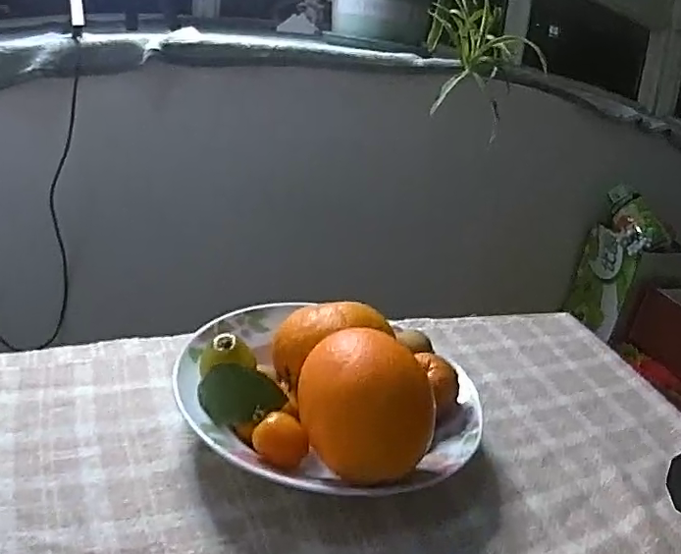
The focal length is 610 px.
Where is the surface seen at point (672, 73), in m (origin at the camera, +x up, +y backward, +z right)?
(0.798, -1.897, 1.234)

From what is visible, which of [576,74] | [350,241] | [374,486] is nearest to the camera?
[374,486]

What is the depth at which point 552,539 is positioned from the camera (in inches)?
11.74

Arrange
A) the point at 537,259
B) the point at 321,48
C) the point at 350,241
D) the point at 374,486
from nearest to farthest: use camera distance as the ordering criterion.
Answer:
1. the point at 374,486
2. the point at 321,48
3. the point at 350,241
4. the point at 537,259

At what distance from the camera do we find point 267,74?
65.0 cm

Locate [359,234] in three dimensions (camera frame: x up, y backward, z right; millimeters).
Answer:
(56, -793, 26)

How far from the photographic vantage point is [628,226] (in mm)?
909

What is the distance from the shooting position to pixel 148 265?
68.4 centimetres

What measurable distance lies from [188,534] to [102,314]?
0.48m

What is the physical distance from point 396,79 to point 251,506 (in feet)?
1.89

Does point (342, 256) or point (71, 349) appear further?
point (342, 256)

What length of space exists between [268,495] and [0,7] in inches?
52.68

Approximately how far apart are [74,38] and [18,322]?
1.087 feet

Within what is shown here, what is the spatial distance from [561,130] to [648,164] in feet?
0.78

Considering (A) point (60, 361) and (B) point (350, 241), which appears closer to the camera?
(A) point (60, 361)

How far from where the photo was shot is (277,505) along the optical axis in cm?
28.9

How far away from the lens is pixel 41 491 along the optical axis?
0.863ft

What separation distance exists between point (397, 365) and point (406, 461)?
0.04 m

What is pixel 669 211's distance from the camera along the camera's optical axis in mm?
1032

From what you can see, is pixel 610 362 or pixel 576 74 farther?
pixel 576 74

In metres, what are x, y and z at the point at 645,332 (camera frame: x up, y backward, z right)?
(-0.067, -0.923, 0.516)

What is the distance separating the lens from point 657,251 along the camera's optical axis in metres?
0.90

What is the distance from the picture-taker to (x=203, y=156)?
0.66 m
